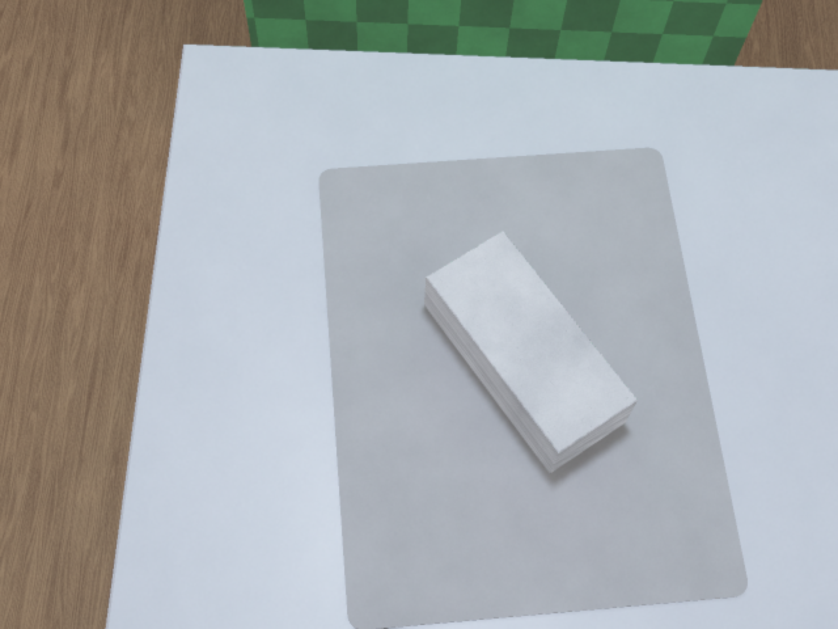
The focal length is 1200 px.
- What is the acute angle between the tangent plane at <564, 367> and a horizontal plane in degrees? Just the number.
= 0
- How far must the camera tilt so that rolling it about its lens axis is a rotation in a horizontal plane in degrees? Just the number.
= 24
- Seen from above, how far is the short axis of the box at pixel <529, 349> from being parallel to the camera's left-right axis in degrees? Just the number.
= 37
